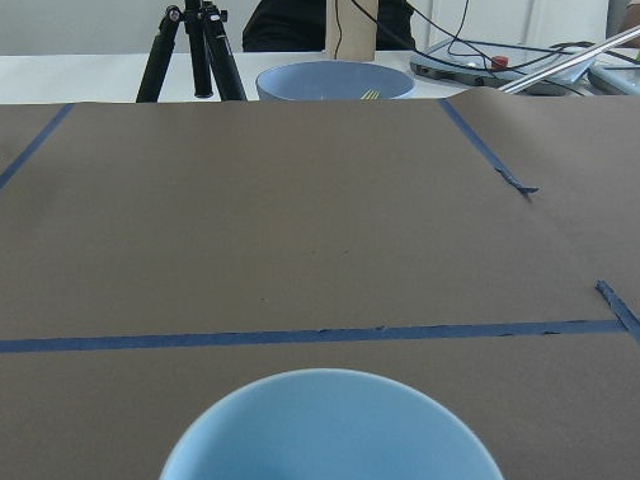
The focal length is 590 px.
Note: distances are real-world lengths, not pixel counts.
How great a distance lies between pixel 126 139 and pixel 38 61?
79.6 centimetres

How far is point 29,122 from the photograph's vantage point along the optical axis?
579 millimetres

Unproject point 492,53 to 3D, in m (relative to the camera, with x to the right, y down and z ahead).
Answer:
(0.325, -0.352, 1.142)

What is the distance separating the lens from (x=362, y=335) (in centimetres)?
30.7

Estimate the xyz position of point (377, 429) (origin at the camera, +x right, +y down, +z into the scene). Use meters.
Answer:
(0.018, 0.059, 0.182)

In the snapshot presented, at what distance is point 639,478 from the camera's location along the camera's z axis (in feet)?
0.769

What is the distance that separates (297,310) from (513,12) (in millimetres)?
2487

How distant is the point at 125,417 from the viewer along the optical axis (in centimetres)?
25.5

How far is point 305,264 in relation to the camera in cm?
36.4

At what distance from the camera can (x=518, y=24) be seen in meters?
2.499

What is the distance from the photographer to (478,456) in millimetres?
160

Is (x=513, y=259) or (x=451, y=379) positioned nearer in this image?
(x=451, y=379)

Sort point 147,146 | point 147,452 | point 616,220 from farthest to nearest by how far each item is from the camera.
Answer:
point 147,146 > point 616,220 > point 147,452

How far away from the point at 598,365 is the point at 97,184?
0.368 metres

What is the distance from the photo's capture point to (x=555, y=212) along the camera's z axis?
0.432 metres

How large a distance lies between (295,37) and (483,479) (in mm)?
1395

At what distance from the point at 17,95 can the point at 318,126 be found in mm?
663

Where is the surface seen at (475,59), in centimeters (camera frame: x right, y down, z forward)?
(28.2, -32.9, 109.7)

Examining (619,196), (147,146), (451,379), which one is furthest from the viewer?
(147,146)

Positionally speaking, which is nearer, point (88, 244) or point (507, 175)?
point (88, 244)

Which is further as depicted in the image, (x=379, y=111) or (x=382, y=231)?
(x=379, y=111)

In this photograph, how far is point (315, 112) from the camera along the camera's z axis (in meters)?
0.617

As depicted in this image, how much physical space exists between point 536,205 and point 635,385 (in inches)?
7.35
